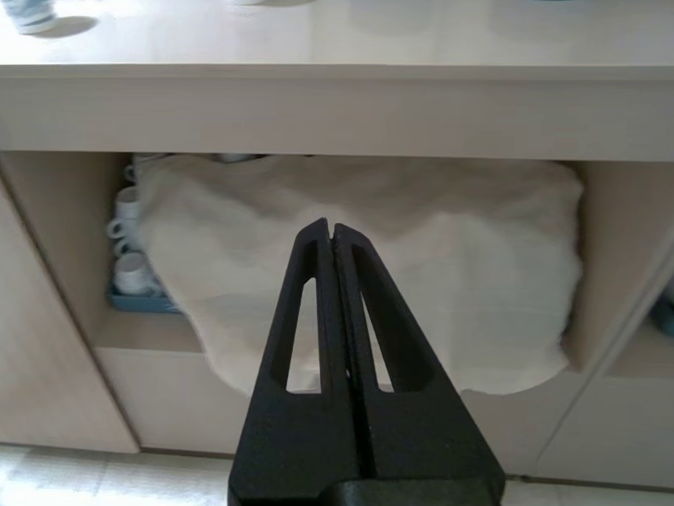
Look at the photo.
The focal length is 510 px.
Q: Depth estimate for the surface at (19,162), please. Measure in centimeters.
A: 61.7 centimetres
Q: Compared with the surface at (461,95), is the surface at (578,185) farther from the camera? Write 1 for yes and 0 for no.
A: 1
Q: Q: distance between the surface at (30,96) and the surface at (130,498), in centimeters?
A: 86.2 centimetres
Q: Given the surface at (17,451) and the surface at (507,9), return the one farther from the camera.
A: The surface at (17,451)
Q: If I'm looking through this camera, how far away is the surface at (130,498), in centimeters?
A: 103.1 centimetres
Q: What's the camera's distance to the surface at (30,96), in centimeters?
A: 52.5 centimetres
